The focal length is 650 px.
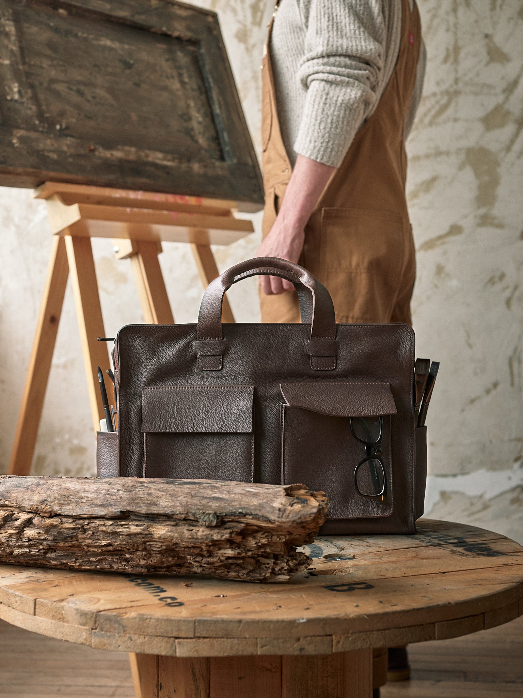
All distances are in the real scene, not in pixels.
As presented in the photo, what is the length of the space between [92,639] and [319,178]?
85 cm

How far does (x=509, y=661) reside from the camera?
5.07ft

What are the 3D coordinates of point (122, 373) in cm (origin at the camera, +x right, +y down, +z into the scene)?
(-19, 3, 90)

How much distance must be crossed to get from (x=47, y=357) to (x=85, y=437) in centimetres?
89

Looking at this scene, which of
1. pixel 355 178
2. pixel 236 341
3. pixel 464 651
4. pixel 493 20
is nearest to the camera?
pixel 236 341

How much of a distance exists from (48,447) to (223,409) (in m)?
1.70

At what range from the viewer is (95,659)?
5.16 ft

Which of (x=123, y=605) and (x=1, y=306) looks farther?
(x=1, y=306)

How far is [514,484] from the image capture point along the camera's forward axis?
230 cm

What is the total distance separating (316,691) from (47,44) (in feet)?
4.46

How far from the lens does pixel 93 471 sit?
239cm

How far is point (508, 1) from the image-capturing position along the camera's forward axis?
7.37ft

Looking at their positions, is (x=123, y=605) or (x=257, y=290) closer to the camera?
(x=123, y=605)

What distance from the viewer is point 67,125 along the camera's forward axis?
4.49ft

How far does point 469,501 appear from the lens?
90.2 inches

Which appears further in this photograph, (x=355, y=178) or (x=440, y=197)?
(x=440, y=197)

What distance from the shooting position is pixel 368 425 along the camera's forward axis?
0.88 metres

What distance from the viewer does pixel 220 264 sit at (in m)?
2.38

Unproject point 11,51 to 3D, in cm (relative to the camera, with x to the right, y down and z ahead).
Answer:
(-52, -62, 135)

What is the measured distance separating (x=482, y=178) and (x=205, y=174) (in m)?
1.19

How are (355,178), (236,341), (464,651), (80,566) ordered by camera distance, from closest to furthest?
(80,566), (236,341), (355,178), (464,651)

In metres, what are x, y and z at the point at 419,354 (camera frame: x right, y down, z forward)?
(0.56, 0.02, 2.30)

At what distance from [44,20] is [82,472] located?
1.53 metres
